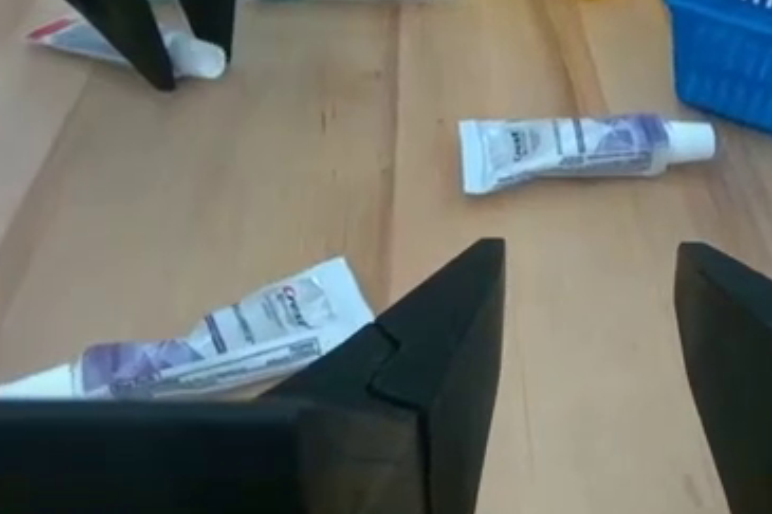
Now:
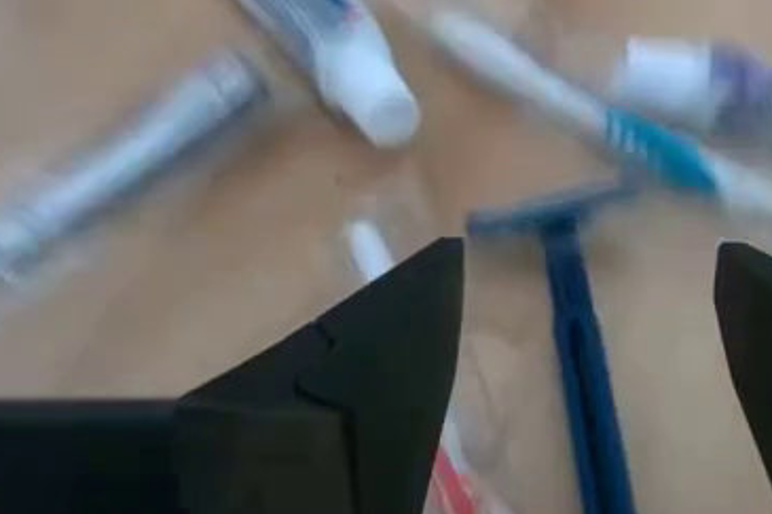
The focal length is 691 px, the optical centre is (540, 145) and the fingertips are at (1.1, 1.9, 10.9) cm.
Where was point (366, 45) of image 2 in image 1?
out of view
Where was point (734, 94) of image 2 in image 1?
[110, 384]
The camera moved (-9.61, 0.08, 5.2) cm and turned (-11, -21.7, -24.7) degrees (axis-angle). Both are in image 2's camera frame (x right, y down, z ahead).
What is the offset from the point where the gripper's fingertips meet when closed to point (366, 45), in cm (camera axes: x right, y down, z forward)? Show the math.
Match in image 1: out of view, so can't triangulate
Depth by eye ≈ 17.5 cm
Right of the camera = (x − centre x) × depth / focal length = (366 − 540) × 17.5 / 691 = -4.4 cm
Down from the camera = (y − centre y) × depth / focal length = (45 − 145) × 17.5 / 691 = -2.5 cm
Offset = (right, down, depth) − fingertips = (-4.4, -2.5, 17.5) − (1.1, 1.9, 10.9) = (-5.5, -4.4, 6.6) cm
Between the fingers? no
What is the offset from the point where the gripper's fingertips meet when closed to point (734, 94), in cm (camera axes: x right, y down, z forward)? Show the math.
Match in image 1: (110, 384)
Lens distortion: small
With the camera's turn undone = (110, 384) rotated by (11, 21.7, 24.7) degrees = (393, 106)
Parallax in x = 393 − 734 = -341 px
Pixels from centre = 393 − 540 = -147 px
Depth = (focal length × move right − pixels from centre × move ahead) / parallax = (691 × (-9.61) − (-147) × 5.2) / (-341) = (-6640.51 − (-764.4)) / (-341) = -5876.11 / (-341) = 17.2 cm
Right of the camera = (x − centre x) × depth / focal length = (734 − 540) × 17.2 / 691 = 4.8 cm
Down from the camera = (y − centre y) × depth / focal length = (94 − 145) × 17.2 / 691 = -1.3 cm
Offset = (right, down, depth) − fingertips = (4.8, -1.3, 17.2) − (1.1, 1.9, 10.9) = (3.7, -3.2, 6.3) cm
Between the fingers? no
